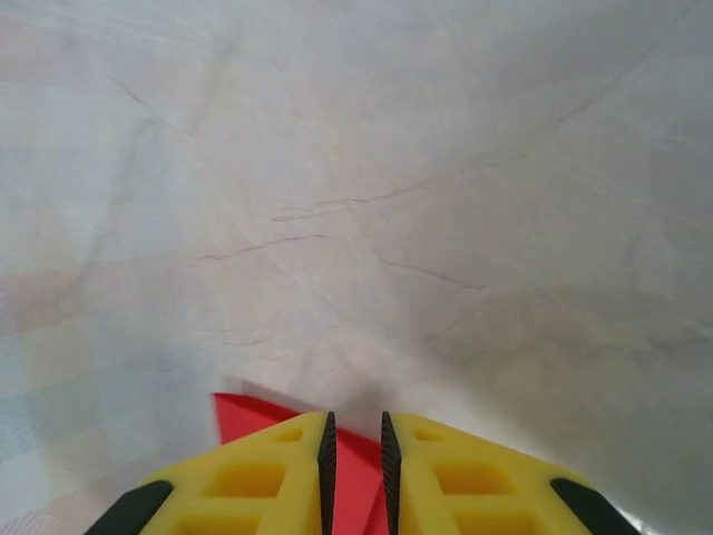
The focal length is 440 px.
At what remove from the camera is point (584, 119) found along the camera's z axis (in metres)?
0.077

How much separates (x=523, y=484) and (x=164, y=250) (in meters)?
0.156

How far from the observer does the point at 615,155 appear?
7.5 cm

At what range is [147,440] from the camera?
0.706 ft

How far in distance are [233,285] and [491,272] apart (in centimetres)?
9.1

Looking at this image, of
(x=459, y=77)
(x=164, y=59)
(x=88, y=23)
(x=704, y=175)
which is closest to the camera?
(x=704, y=175)

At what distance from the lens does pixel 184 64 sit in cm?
14.8

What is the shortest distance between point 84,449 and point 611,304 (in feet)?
1.041

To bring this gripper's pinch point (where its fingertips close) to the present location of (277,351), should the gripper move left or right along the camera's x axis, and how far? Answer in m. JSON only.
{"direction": "left", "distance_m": 0.025}

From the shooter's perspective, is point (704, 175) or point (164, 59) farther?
point (164, 59)

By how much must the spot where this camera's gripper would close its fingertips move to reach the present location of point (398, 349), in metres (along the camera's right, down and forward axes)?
(0.010, -0.015, 0.018)

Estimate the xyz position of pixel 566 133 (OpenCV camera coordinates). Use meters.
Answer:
(0.039, -0.025, 0.079)

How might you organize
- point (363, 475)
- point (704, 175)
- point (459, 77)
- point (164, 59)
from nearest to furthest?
point (704, 175), point (459, 77), point (363, 475), point (164, 59)

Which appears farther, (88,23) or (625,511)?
(88,23)

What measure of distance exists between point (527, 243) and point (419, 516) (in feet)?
0.182

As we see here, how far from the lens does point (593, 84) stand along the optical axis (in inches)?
2.97

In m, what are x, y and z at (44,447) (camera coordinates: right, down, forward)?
(-0.242, 0.140, 0.341)

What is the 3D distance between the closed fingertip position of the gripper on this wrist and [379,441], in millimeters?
30

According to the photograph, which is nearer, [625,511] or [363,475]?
[625,511]

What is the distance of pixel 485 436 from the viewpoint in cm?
9.9

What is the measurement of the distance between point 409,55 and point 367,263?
0.162 ft

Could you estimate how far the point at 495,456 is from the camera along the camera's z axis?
68 millimetres

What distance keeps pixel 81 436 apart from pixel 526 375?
0.960 feet

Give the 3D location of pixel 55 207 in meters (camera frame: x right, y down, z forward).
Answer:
(-0.167, -0.035, 0.245)

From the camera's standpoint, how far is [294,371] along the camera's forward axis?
137mm

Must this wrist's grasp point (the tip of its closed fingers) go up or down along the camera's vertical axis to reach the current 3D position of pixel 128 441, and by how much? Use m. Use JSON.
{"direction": "down", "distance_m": 0.057}

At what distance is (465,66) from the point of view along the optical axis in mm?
89
